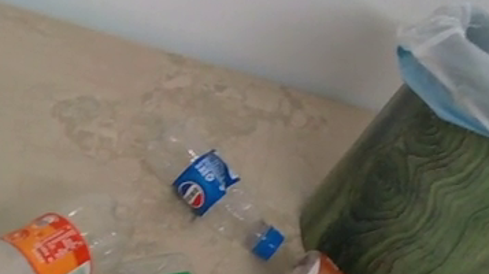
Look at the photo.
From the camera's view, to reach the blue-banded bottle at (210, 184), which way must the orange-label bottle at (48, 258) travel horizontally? right
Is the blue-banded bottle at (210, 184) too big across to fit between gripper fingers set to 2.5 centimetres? yes
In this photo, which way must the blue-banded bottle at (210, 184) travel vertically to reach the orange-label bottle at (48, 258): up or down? down
